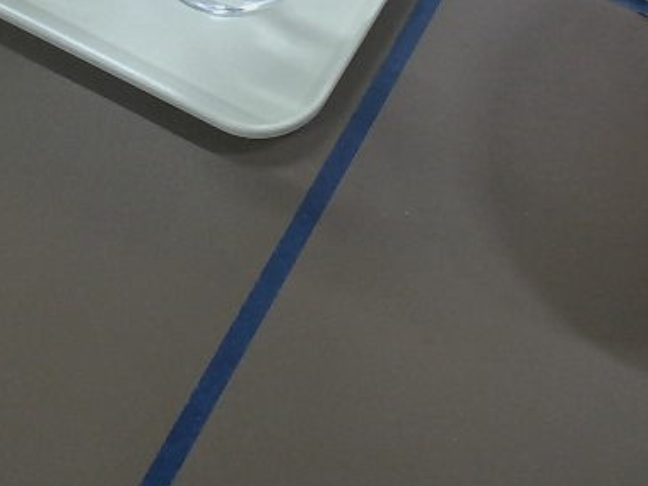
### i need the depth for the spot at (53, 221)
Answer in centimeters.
Roughly 32.4 centimeters

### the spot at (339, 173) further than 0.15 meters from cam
Yes

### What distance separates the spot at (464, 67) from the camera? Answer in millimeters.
Roughly 356 millimeters

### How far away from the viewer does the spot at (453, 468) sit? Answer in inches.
Roughly 11.8 inches

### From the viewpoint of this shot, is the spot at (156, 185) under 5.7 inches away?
No

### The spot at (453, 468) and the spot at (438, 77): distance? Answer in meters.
Roughly 0.168 meters

